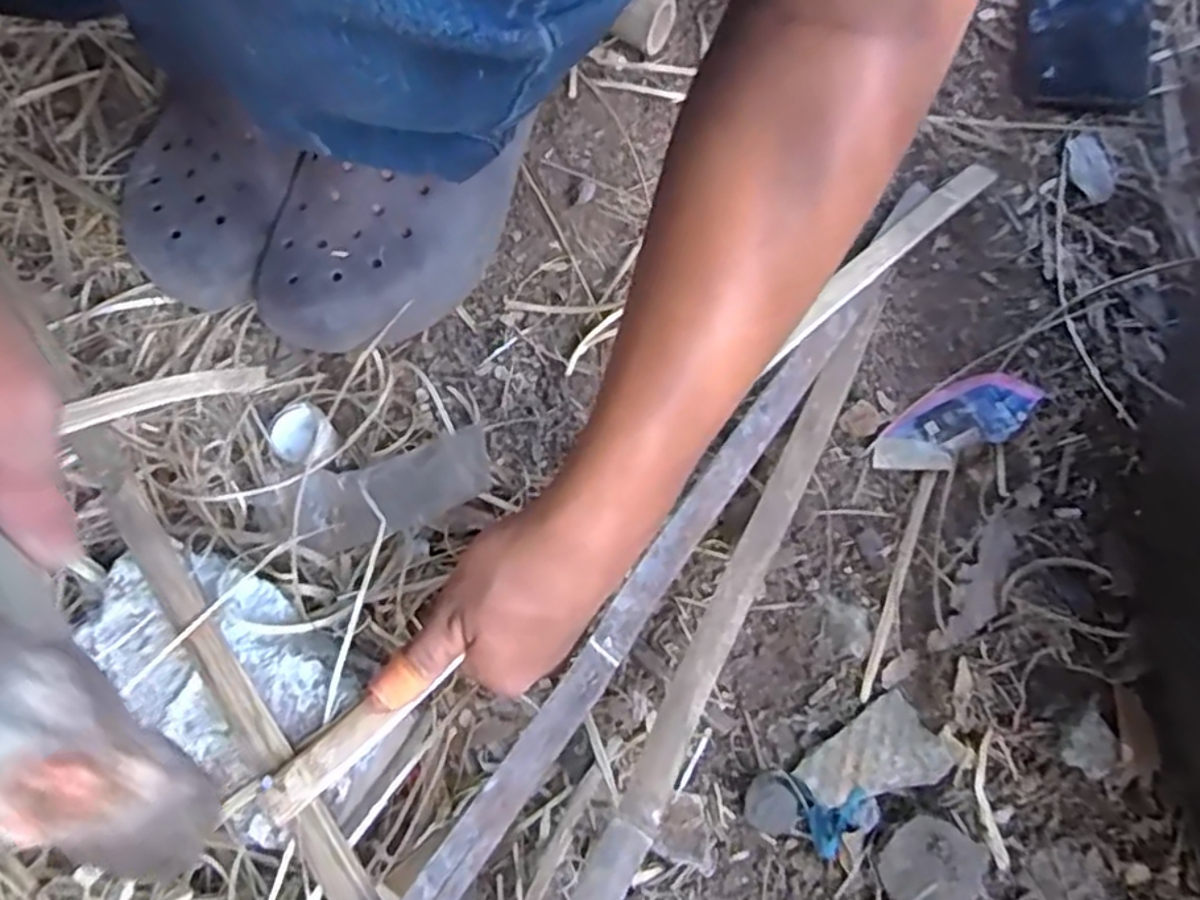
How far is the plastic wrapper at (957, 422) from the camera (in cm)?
44.1
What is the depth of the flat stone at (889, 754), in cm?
38.7
